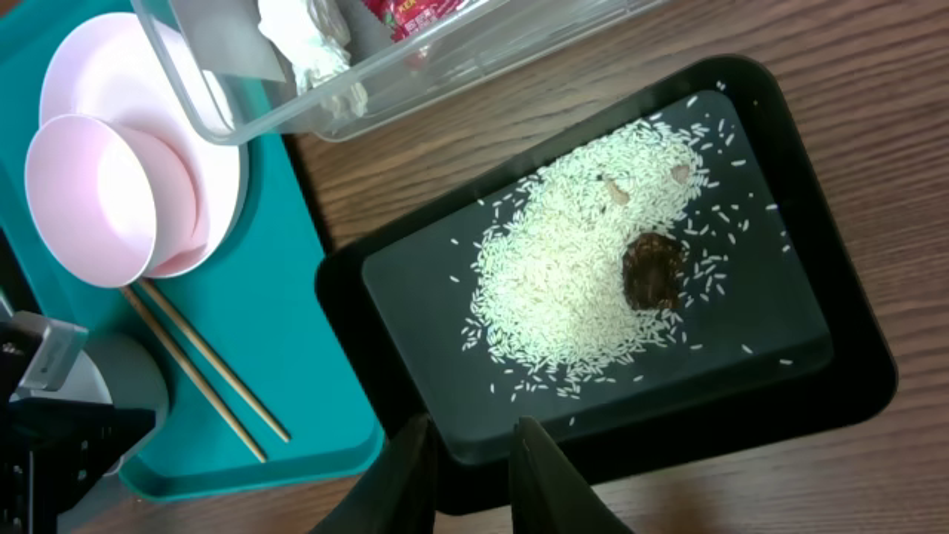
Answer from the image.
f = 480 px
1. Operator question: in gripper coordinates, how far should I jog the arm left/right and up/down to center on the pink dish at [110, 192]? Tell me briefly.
Go 28.5 cm to the left and 3.2 cm down.
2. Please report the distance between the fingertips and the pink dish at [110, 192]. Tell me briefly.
That's about 40.8 cm.
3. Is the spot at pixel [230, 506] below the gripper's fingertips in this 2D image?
Yep.
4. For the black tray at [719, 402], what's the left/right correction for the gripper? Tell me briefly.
14.4 cm to the right, roughly.
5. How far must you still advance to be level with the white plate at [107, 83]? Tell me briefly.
31.0 cm more.
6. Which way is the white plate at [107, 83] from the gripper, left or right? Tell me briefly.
Should be left.
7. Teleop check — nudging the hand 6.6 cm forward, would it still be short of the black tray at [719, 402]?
Yep
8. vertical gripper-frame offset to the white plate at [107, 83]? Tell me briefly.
4.6 cm up in the tool frame.
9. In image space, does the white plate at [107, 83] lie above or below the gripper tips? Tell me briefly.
In the photo, the white plate at [107, 83] is above the gripper tips.
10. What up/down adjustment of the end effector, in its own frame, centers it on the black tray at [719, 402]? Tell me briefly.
It's 11.7 cm down.
